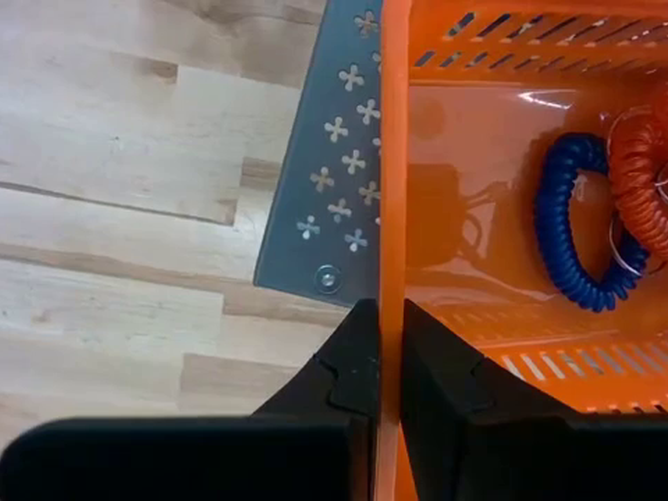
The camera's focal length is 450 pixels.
Tell me the distance from the viewpoint to the orange basket located at x=576, y=347. Measure in millimeters.
=> Approximately 201 mm.
If I'm looking through this camera, how far away is the spot at pixel x=14, y=308 (millimeters)?
=> Approximately 285 mm.
How far does the camera sit from the spot at pixel x=585, y=148 (millimeters)?
=> Approximately 180 mm.
How far off is the spot at pixel x=131, y=77 from whoever took this picture (millimeters)?
=> Approximately 260 mm.
How distant is the orange basket located at x=576, y=347 from the spot at pixel x=455, y=152 (millimeters)?
=> Approximately 104 mm.
Is the spot at pixel x=123, y=196 farther from the camera than the spot at pixel x=455, y=152, or is it the other way around?
=> The spot at pixel x=123, y=196.
